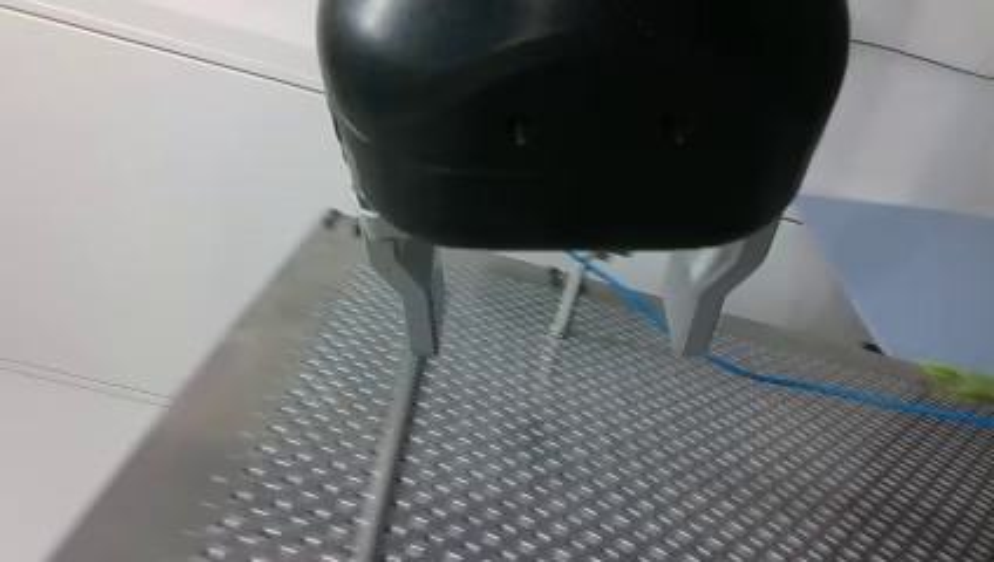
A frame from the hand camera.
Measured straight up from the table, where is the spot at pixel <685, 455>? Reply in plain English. Its height is 0.0 centimetres.
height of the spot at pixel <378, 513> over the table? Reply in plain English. Its height is 4.0 centimetres.
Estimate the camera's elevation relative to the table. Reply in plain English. The camera is at 26.8 centimetres.
